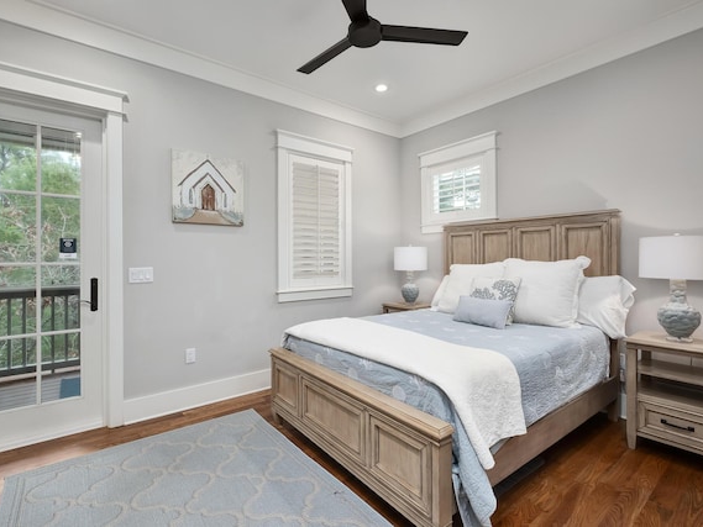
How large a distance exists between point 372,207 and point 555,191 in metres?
1.89

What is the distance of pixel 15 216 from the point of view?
2.33 meters

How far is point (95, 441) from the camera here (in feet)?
7.80

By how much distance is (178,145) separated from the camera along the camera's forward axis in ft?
9.45

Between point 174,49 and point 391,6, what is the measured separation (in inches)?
67.9

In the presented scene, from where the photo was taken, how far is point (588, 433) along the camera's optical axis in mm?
2546

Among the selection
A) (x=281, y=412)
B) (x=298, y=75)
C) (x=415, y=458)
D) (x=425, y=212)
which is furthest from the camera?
(x=425, y=212)

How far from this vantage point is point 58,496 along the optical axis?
5.86 ft

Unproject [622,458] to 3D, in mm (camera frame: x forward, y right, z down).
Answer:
(2230, 1635, 1182)

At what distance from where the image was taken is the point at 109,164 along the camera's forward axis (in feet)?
8.37

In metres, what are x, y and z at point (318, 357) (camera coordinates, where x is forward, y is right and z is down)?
(2.35, -0.22, 0.61)

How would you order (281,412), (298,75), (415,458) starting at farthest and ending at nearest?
(298,75) → (281,412) → (415,458)

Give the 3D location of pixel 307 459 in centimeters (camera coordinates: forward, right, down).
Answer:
(214, -27, 117)

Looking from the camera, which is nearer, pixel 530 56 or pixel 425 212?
pixel 530 56

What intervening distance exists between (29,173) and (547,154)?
4025 mm

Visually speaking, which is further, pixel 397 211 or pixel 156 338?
pixel 397 211

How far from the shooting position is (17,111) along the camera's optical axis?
7.63 feet

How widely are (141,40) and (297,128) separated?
1.43 meters

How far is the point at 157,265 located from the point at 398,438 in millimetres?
2222

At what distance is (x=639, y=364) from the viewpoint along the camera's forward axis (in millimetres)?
2413

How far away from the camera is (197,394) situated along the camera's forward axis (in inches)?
117

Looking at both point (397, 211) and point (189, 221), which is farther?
point (397, 211)

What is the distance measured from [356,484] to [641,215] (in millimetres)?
2741
